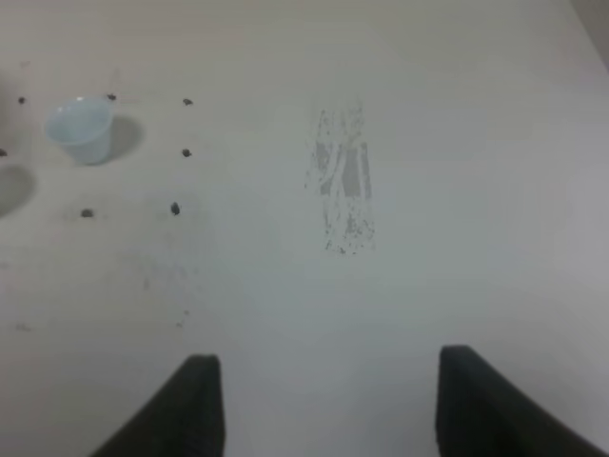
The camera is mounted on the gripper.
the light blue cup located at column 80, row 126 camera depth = 498 millimetres
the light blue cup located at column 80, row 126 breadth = 52 millimetres
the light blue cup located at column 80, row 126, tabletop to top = 38 millimetres
